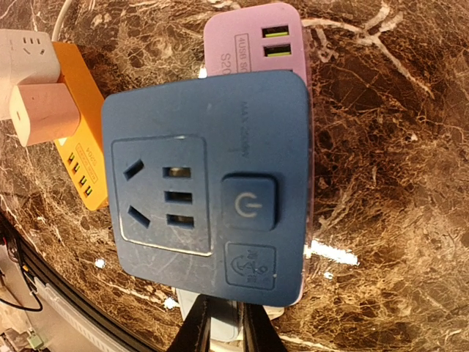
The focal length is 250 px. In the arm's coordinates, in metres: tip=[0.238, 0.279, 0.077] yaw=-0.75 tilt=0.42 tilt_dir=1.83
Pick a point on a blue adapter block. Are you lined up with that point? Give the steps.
Blue adapter block: at (207, 161)
Going straight down, the gripper lands at: (267, 234)
Offset right in the picture ≈ 0.004 m
Offset up in the picture ≈ 0.062 m
Picture right, in the arm's axes = (cos(yaw), sin(yaw)) = (cos(-0.75), sin(-0.75)) = (0.732, -0.682)
Picture up, in the arm's axes = (-sin(yaw), cos(yaw)) = (0.682, 0.732)
Move = offset right · picture right + offset up · picture up = 0.004 · (0.732, -0.682) + 0.062 · (0.682, 0.732) = (0.045, 0.043) m
New position = tip + move = (0.238, 0.279) + (0.045, 0.043) = (0.283, 0.322) m
Length of the move = √(0.045² + 0.043²) = 0.062 m
Lined up (within 0.02 m)? 0.062 ≥ 0.02, so no
